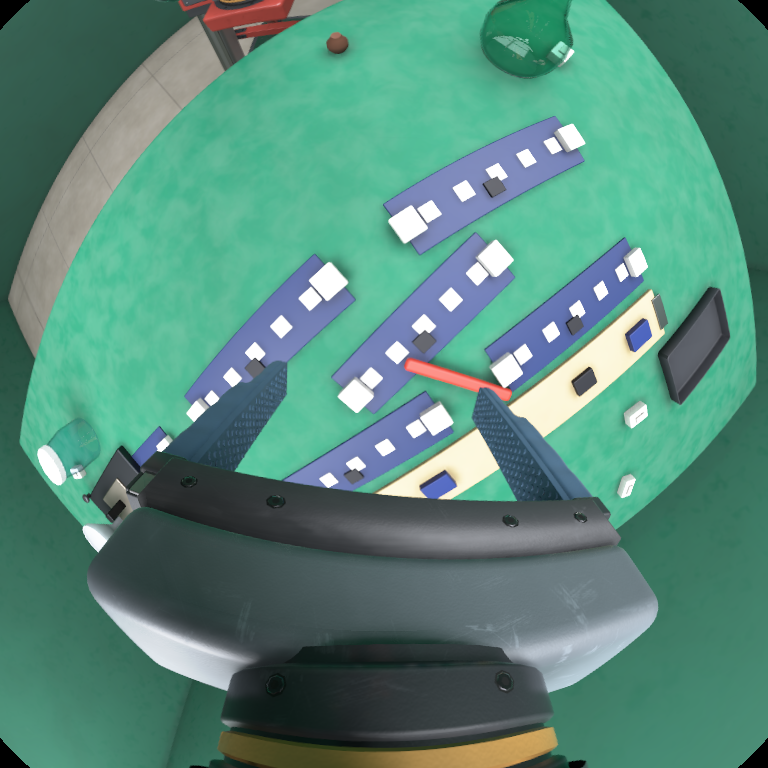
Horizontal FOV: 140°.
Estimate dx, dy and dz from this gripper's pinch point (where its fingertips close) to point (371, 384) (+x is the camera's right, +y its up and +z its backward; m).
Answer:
(-0.016, 0.004, -0.211)

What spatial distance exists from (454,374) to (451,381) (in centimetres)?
1.0

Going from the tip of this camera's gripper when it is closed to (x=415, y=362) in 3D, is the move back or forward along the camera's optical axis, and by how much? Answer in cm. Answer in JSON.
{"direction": "forward", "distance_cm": 19.2}

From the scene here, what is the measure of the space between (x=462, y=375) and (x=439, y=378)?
32 mm

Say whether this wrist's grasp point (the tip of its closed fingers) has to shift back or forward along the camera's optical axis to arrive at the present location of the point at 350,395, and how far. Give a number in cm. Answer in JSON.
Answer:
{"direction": "forward", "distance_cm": 20.3}

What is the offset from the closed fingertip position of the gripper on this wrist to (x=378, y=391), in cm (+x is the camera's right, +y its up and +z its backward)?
(-0.7, -0.5, -21.8)

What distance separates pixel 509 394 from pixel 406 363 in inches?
6.02

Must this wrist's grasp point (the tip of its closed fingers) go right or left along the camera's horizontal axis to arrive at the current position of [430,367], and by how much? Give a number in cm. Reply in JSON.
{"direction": "right", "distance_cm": 6.1}

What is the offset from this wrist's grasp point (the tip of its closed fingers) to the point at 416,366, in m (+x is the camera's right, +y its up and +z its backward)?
(0.042, 0.027, -0.193)

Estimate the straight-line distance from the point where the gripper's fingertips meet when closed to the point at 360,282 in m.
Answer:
0.218

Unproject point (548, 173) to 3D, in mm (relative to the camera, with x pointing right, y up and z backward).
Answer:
(223, 285, -319)

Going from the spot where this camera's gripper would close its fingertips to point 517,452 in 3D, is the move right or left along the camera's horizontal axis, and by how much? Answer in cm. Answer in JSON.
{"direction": "right", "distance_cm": 6.5}

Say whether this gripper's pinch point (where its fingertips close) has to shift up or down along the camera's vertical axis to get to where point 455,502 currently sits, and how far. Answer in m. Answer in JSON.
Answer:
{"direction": "down", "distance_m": 0.026}

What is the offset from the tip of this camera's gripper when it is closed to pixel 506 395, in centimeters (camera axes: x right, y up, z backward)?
(17.2, -1.1, -20.9)

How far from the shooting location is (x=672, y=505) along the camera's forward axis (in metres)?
0.535

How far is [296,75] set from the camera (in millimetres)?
270

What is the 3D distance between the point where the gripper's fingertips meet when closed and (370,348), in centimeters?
20.4

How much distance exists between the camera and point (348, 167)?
0.327m

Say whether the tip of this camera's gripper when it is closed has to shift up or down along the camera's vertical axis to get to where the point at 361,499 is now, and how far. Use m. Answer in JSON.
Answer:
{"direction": "down", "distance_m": 0.024}

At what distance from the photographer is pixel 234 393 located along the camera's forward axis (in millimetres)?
142
